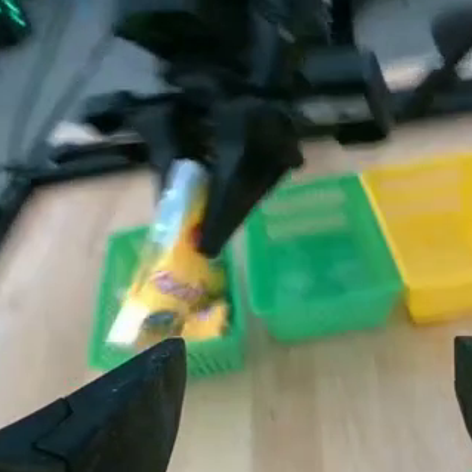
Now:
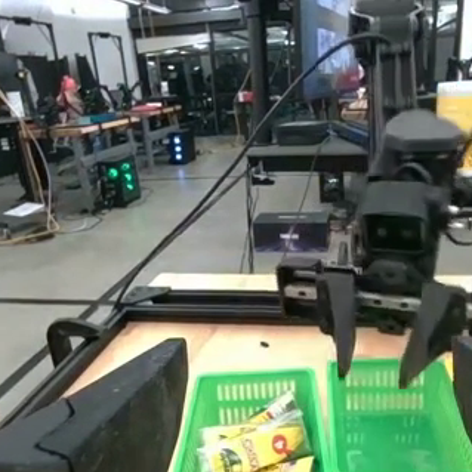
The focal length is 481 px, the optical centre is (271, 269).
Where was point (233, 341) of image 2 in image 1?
[148, 191]
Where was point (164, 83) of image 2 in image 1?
out of view
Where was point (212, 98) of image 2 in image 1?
out of view
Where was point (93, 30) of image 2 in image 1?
out of view
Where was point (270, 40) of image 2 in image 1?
out of view
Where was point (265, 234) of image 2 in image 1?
hidden
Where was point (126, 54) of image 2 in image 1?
out of view
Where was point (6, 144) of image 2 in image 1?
out of view
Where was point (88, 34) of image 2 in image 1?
out of view
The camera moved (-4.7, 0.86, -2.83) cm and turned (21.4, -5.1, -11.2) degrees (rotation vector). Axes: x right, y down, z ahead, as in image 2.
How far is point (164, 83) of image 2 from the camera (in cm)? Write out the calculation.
Same point in image 1: out of view, so can't triangulate
Estimated depth ~ 495.8 cm
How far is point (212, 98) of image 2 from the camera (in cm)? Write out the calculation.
Same point in image 1: out of view, so can't triangulate
Estimated depth ~ 507.1 cm
